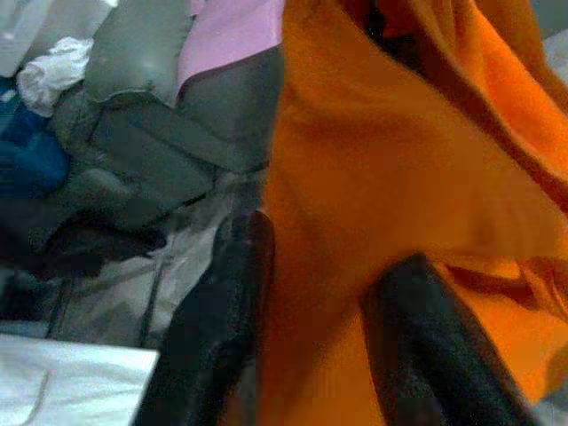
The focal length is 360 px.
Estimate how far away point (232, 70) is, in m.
0.753
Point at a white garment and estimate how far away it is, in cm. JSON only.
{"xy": [50, 74], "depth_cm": 86.1}
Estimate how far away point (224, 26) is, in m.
0.809
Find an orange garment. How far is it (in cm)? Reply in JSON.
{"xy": [397, 163], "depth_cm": 8.2}
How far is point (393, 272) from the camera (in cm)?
6.7
